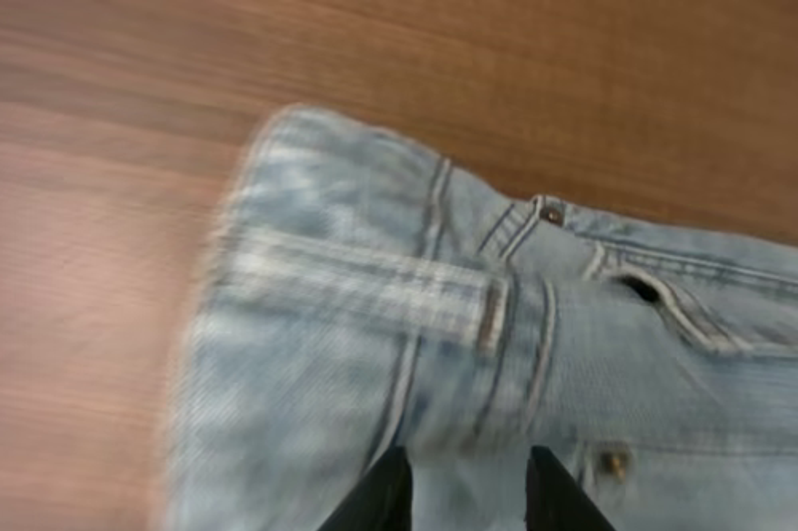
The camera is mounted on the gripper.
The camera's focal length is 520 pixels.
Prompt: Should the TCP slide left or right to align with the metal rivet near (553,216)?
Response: right

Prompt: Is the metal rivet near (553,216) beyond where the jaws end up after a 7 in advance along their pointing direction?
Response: no

